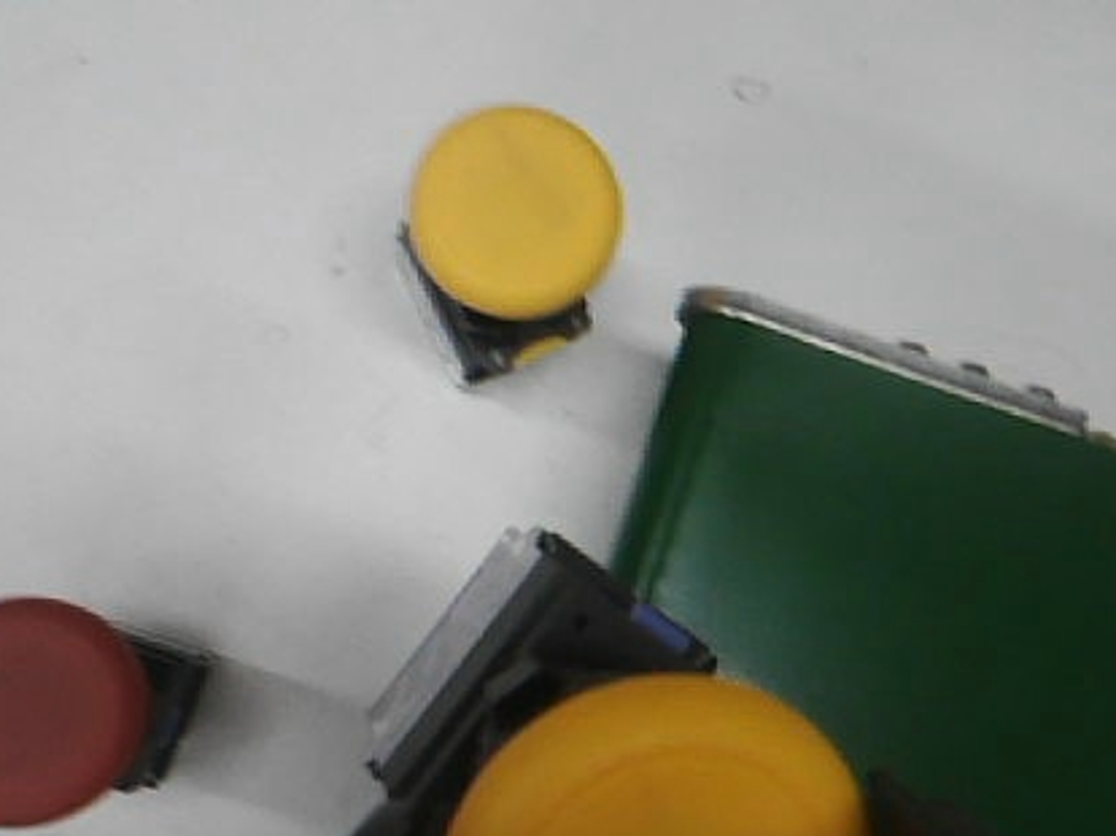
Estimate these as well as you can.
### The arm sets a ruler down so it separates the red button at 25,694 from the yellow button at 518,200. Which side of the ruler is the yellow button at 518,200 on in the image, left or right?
right

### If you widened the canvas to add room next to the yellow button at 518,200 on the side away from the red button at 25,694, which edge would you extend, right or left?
right

